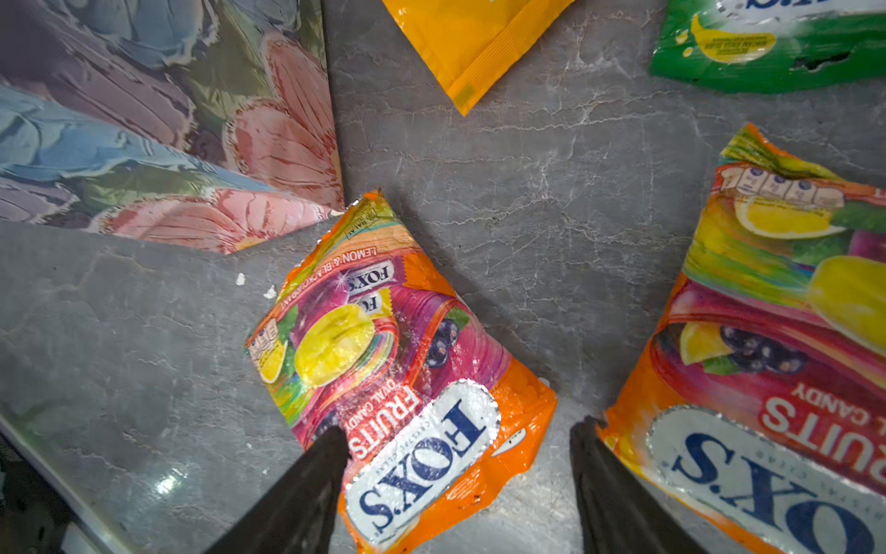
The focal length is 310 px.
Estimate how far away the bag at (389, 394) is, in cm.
16.2
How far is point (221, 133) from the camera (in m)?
0.14
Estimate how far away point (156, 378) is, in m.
0.25
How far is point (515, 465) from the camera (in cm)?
15.0
